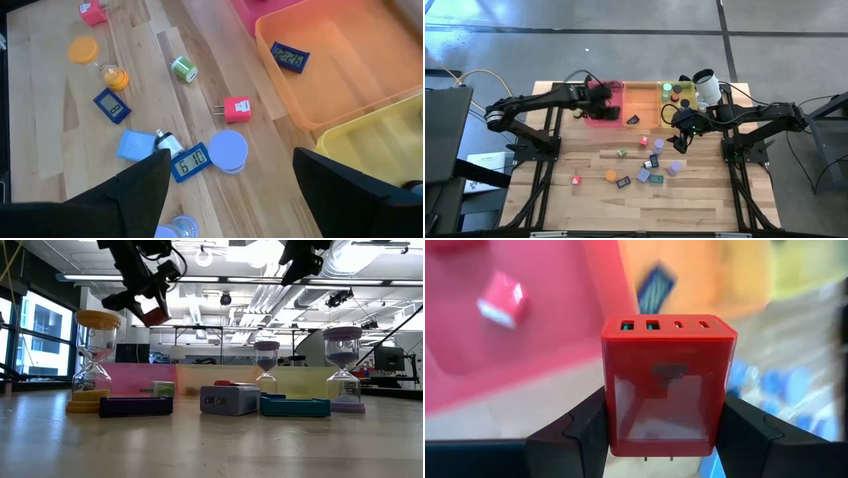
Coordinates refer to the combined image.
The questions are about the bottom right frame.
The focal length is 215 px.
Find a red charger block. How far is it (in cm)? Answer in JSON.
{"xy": [669, 383], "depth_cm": 7.7}
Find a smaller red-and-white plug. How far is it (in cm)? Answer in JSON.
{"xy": [503, 299], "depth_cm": 19.5}
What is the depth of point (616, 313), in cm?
25.7
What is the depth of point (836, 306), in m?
0.450
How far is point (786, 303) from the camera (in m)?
0.384
